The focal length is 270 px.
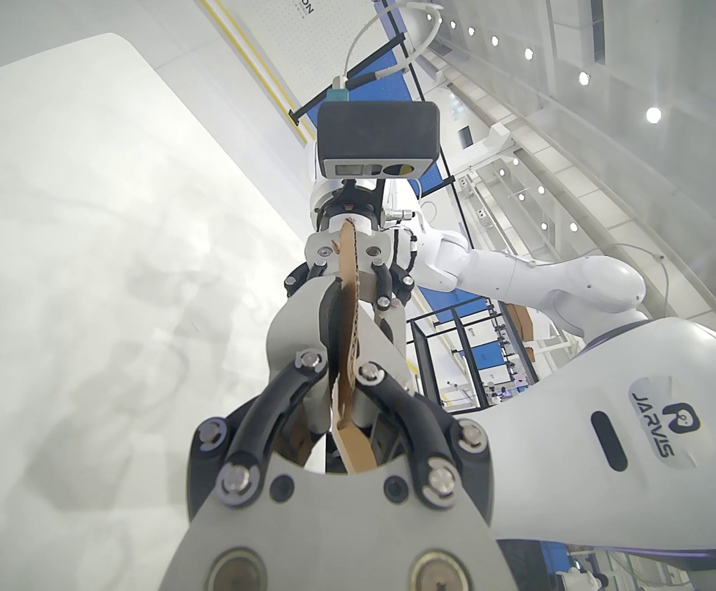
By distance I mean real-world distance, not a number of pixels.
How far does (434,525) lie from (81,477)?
0.902 feet

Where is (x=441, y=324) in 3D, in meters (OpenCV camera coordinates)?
(1.390, 0.338, 3.734)

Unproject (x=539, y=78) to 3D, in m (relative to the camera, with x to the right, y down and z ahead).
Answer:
(3.162, -3.546, 3.962)

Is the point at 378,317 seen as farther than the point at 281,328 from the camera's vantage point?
Yes

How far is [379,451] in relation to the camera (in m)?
0.09

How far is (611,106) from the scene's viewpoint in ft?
10.17

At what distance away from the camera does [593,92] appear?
3244 mm

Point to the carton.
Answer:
(347, 264)

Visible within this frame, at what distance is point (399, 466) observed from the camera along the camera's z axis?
0.06 m

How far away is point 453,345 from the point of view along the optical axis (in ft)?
15.02

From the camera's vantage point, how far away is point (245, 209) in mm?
492

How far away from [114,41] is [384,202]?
1.515ft

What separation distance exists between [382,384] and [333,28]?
2903 millimetres

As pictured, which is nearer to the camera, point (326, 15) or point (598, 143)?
point (326, 15)

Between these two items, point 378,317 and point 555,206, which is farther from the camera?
point 555,206

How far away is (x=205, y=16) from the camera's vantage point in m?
1.80

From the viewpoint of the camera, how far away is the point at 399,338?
0.578ft

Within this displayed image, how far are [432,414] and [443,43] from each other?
25.734 ft
